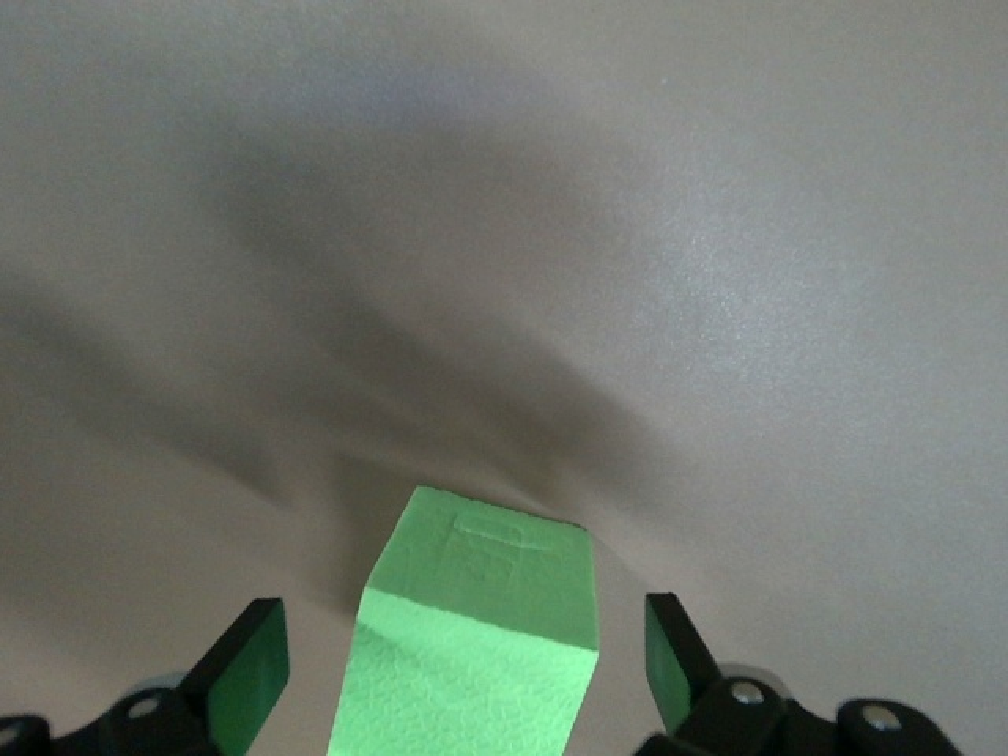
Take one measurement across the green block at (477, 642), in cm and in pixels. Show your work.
Physical span ≈ 5.7 cm
Edge pixels: (358, 617), (592, 667)
Apparent span = √((592 - 358)² + (667 - 617)²) = 239 px
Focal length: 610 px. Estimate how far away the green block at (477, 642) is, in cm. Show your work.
Depth = focal length · physical span / apparent span = 610 · 5.7 / 239 = 14.5 cm
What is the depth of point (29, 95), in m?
0.180
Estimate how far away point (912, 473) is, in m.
0.189
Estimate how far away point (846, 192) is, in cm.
17.0
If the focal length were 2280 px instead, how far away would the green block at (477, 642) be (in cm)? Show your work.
Depth = focal length · physical span / apparent span = 2280 · 5.7 / 239 = 54.4 cm
